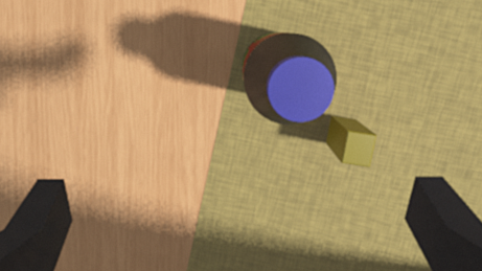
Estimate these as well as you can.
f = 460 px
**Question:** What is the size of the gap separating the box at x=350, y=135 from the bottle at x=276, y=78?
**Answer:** Roughly 1.3 inches.

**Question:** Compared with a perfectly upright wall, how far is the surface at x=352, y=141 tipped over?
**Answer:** Roughly 89 degrees.

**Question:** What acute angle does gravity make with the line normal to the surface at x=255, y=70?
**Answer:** Roughly 67 degrees.

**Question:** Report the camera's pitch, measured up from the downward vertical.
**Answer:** Roughly 13 degrees.

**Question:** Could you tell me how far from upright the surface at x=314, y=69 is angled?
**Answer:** Roughly 90 degrees.

